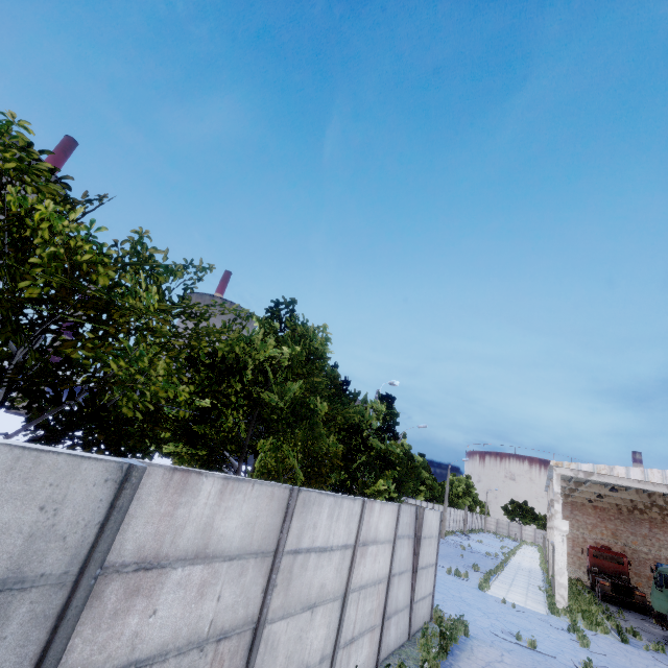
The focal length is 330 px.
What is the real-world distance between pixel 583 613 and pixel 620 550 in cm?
2153

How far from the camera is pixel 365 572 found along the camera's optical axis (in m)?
7.80

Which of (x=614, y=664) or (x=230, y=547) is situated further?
(x=614, y=664)

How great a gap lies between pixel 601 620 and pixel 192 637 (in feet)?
83.2

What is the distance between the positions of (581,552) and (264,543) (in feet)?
139

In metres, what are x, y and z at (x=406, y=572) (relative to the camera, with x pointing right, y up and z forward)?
(2.31, -7.59, 10.62)

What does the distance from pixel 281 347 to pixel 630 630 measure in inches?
1035

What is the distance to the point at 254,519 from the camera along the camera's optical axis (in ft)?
15.5

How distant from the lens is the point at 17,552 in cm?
247

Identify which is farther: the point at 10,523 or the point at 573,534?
the point at 573,534

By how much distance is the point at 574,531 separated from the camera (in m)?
35.7

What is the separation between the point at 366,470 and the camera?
15.3 metres

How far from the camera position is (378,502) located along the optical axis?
8.42 metres

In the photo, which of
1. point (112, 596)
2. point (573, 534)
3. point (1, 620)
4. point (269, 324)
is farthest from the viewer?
point (573, 534)

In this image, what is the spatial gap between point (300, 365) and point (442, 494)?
67.5 meters

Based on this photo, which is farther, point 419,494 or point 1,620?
point 419,494

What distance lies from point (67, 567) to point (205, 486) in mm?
1436

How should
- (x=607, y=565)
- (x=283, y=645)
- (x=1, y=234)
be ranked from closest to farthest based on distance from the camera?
1. (x=1, y=234)
2. (x=283, y=645)
3. (x=607, y=565)

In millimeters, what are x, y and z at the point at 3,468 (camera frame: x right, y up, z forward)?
(-2366, -961, 2393)

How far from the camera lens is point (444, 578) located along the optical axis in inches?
795

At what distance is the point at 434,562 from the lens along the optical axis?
514 inches

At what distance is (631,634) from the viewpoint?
18422 mm

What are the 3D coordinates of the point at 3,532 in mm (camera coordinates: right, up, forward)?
(-2380, -1432, 2406)
